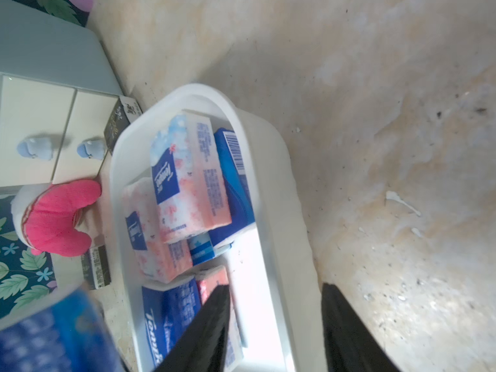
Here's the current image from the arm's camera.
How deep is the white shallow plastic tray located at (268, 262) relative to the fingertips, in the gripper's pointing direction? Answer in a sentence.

Only counting the approach direction, the white shallow plastic tray located at (268, 262) is forward of the fingertip plane by 1.1 cm.

